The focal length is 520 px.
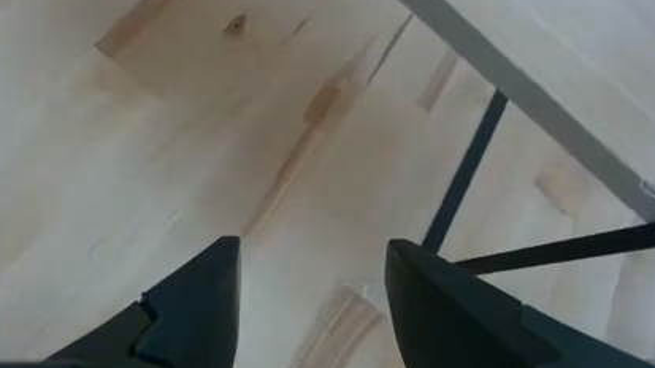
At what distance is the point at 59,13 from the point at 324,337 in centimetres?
21.3

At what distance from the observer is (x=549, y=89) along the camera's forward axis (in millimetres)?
168

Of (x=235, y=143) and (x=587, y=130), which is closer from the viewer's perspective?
(x=587, y=130)

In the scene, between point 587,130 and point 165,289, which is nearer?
point 165,289

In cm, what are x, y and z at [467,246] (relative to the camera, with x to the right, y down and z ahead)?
(8.2, 3.7, 31.9)

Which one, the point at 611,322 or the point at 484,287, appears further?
the point at 611,322

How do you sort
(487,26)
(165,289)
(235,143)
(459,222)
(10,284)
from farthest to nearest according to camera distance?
(459,222)
(235,143)
(10,284)
(487,26)
(165,289)

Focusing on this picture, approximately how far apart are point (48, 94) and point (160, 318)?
20.6 centimetres

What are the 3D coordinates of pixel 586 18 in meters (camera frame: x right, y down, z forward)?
(0.088, -0.057, 0.185)

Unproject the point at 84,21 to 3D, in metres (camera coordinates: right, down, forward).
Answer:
(-0.124, -0.083, 0.247)

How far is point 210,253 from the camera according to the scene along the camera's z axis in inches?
3.77

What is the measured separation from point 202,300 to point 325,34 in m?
0.268

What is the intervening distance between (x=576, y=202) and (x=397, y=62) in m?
0.156

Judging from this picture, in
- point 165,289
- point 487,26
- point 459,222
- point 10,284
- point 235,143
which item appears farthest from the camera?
point 459,222

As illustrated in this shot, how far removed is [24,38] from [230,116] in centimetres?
10.9

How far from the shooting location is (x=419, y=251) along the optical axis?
3.98 inches

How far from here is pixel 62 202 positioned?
0.223 metres

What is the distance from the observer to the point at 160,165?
25.0 centimetres

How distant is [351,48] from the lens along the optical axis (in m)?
0.325

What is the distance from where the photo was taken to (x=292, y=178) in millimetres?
283

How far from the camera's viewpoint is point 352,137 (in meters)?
0.309

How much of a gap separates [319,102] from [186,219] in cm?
10.7

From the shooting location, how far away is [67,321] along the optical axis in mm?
212
